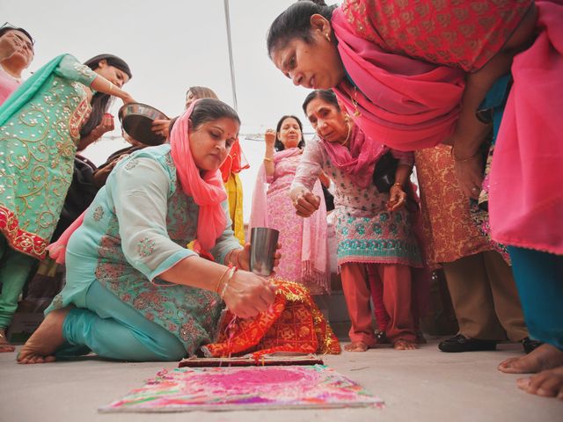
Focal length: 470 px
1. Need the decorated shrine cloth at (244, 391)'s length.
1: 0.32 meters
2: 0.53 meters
2
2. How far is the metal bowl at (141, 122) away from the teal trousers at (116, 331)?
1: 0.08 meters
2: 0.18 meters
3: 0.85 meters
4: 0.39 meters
3
